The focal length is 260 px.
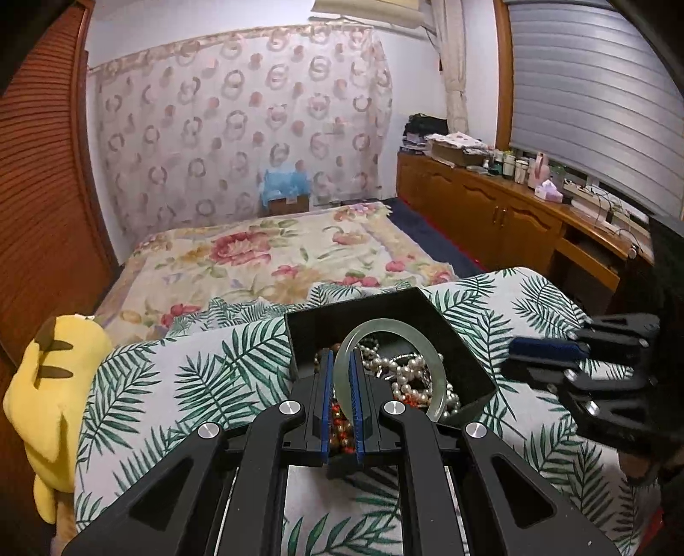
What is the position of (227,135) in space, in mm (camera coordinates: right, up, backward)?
(-813, 1109, -1510)

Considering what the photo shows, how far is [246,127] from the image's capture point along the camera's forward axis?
1530 millimetres

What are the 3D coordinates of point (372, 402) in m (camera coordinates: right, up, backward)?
(0.011, -0.038, -0.084)

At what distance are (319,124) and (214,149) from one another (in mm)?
798

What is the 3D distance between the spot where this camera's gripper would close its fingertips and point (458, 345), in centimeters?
11.3

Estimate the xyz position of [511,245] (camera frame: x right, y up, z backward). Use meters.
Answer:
(0.945, 0.256, -1.230)

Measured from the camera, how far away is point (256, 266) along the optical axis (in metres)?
0.925

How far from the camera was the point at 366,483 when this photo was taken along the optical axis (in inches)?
6.02

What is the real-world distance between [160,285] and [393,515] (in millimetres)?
966

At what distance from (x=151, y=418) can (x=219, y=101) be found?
1.969 meters

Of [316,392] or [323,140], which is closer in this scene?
[316,392]

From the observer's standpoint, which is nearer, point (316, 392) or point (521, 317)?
point (316, 392)

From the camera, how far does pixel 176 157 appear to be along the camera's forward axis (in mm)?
1431

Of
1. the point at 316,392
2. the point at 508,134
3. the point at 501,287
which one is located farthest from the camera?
the point at 508,134

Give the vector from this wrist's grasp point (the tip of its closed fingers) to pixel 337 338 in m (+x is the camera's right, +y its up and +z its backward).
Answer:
(-0.004, -0.009, -0.110)

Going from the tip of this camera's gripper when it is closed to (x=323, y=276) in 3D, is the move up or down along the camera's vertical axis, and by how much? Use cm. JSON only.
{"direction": "up", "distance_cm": 8.5}

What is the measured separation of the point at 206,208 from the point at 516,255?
6.908 ft

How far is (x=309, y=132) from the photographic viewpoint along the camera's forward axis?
1715 millimetres

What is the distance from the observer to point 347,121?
1.720 meters

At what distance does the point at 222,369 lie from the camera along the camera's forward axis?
0.759ft

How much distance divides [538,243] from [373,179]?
4.647 feet

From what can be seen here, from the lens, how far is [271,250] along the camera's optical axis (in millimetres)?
1022

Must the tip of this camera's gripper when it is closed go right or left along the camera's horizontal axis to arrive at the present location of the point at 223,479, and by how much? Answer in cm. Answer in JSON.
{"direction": "left", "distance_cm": 3.5}

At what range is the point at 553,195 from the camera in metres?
0.981

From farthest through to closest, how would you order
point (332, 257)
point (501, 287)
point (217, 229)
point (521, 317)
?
point (217, 229)
point (332, 257)
point (501, 287)
point (521, 317)

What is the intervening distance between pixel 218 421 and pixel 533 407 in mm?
292
